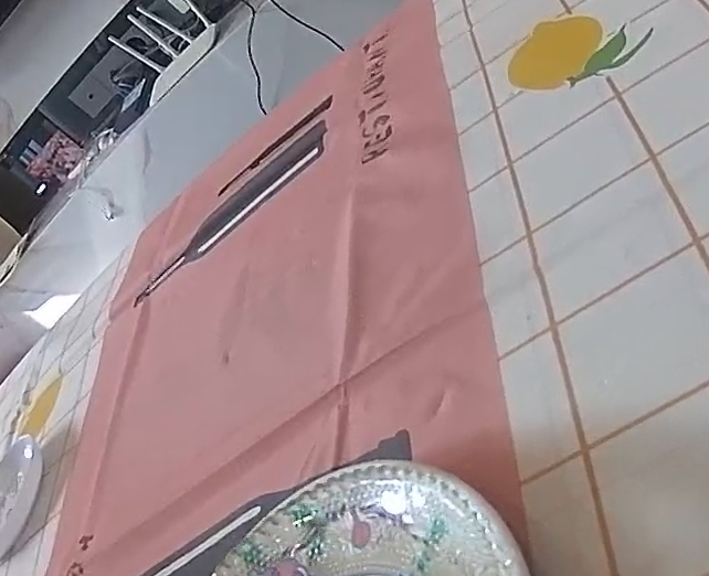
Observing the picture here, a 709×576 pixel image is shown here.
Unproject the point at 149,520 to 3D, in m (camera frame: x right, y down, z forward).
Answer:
(-0.091, 0.097, 0.342)

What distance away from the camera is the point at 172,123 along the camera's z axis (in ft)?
5.375

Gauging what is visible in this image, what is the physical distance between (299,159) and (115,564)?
0.785 ft

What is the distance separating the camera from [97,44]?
1772 mm

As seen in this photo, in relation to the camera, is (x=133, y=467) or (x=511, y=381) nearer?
(x=511, y=381)

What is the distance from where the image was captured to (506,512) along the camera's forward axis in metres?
0.200

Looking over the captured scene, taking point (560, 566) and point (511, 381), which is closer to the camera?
point (560, 566)

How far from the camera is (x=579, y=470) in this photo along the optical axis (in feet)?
0.634

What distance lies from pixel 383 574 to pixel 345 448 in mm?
81

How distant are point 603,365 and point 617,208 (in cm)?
6.0

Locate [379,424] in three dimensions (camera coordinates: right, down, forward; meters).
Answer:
(0.008, 0.043, 0.263)

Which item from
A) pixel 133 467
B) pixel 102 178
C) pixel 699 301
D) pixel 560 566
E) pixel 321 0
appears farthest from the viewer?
pixel 102 178

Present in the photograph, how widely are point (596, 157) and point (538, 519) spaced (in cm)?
13.3

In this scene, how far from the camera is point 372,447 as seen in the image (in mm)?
259

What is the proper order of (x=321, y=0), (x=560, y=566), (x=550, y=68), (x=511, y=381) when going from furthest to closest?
(x=321, y=0) > (x=550, y=68) > (x=511, y=381) > (x=560, y=566)

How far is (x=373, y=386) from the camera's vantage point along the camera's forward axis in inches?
10.95

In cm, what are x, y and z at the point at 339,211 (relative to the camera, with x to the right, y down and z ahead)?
(-0.7, -3.6, 38.6)

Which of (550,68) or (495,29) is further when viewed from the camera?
(495,29)

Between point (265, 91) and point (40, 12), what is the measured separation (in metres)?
0.611

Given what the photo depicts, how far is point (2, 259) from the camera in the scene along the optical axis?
2017 millimetres

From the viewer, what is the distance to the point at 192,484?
1.087 ft

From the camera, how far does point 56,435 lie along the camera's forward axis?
0.513 m

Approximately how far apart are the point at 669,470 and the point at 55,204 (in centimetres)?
188.1
